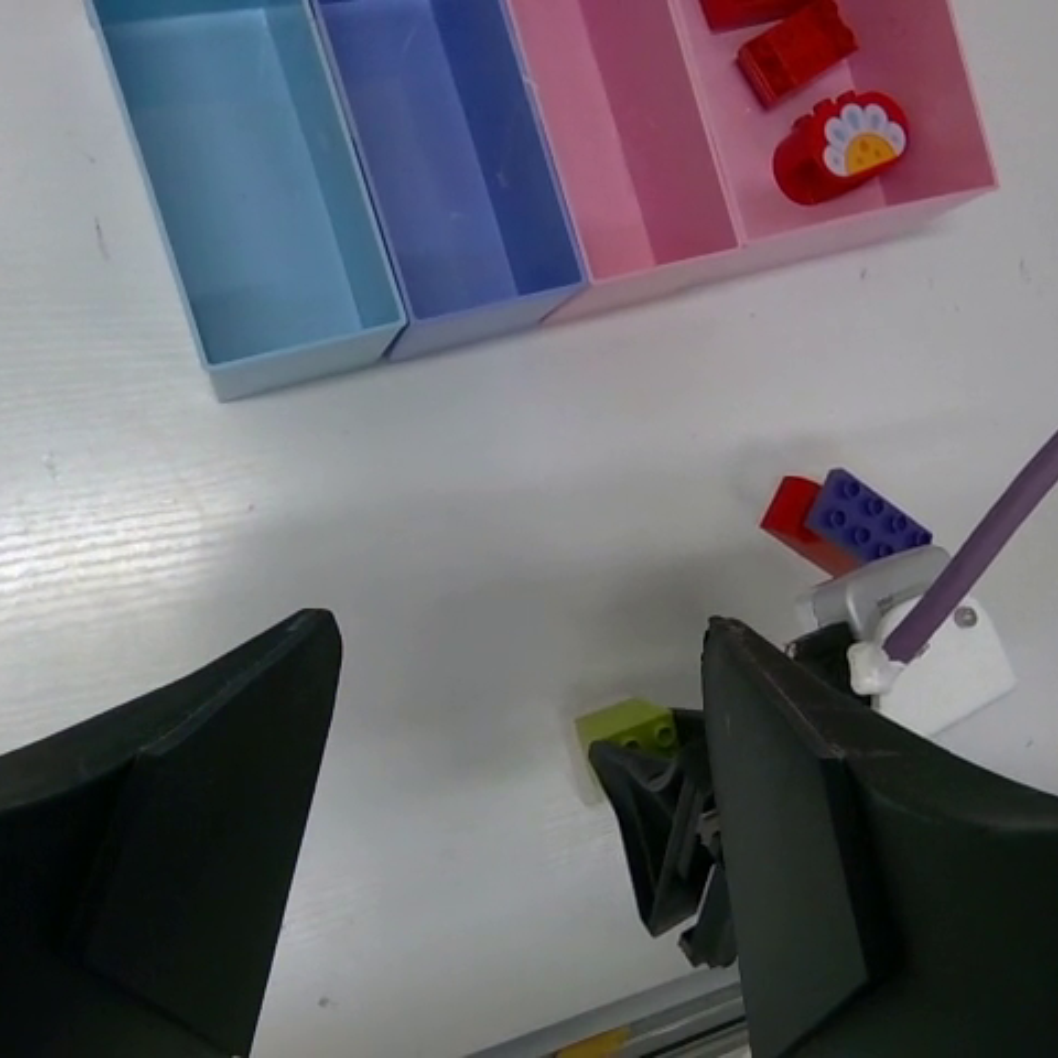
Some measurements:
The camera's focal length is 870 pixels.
For the lego located at <856, 133>, the width is 4.4 cm.
Physically, the lego located at <856, 133> is about 7.2 cm in length.
The Euclidean distance from the lego located at <856, 133> to the light blue bin located at <258, 192> measures 29.0 cm.
In the comparison between the lego located at <856, 133> and the light blue bin located at <258, 192>, the closer to the camera is the light blue bin.
